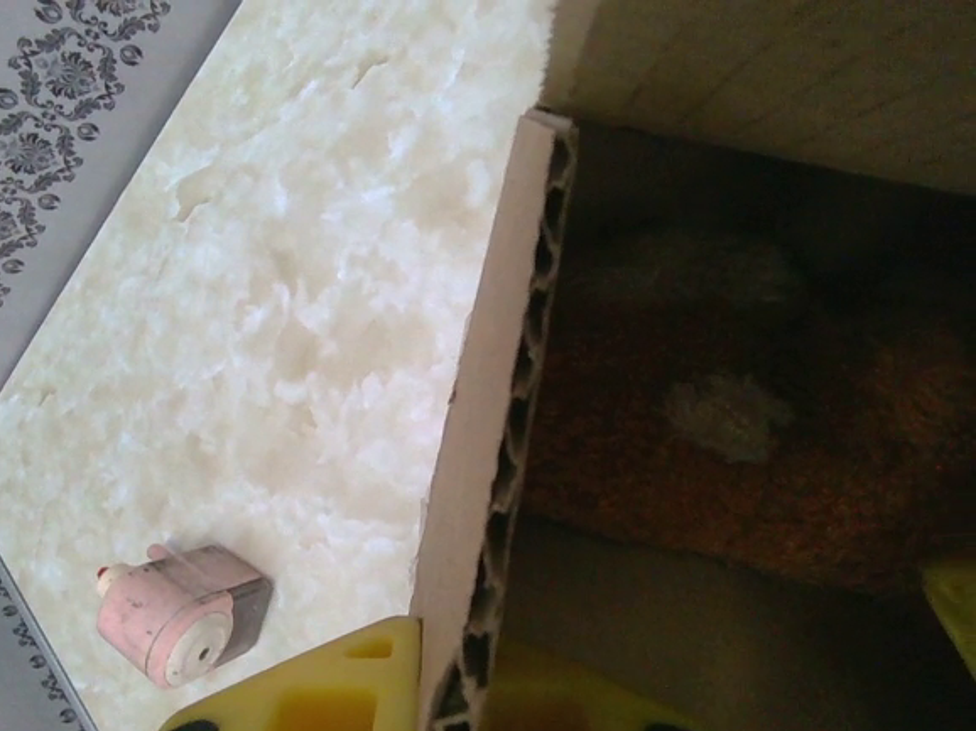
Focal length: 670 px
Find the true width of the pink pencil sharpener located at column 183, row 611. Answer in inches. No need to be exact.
~4 in
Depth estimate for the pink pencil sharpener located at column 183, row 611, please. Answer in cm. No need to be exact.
~38 cm
